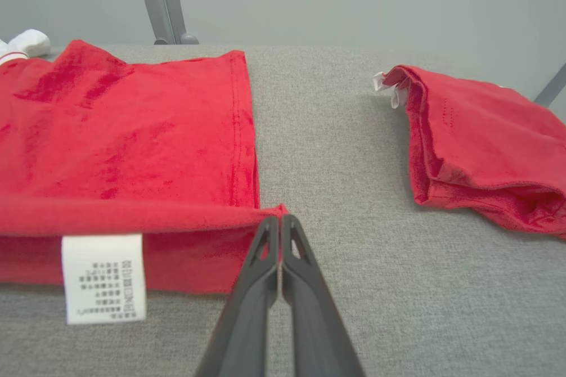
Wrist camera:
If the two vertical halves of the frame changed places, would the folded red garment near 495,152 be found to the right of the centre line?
no
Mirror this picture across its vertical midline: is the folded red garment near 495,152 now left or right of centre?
left
